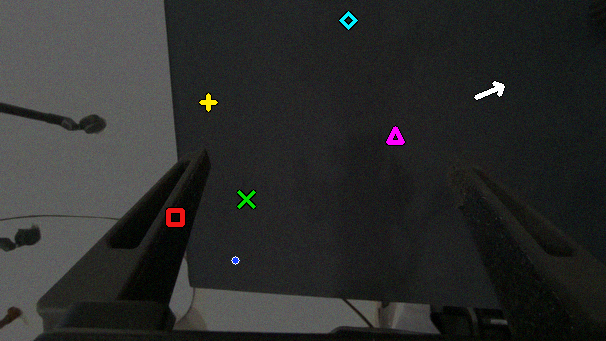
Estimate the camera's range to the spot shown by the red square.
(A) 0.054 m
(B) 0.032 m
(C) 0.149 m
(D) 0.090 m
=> (D)
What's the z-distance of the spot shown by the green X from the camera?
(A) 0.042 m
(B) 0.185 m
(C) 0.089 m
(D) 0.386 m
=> (D)
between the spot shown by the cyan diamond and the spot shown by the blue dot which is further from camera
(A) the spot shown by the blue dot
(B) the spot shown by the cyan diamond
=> (A)
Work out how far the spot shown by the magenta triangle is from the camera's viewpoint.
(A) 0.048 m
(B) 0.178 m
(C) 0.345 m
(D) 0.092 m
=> (C)
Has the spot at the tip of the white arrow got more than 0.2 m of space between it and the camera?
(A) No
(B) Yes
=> (B)
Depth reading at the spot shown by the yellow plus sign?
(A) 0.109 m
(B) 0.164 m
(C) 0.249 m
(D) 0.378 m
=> (D)
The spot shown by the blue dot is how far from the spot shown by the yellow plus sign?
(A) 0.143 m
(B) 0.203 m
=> (B)
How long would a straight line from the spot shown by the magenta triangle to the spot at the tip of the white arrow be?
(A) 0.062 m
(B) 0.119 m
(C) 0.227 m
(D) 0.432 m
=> (B)
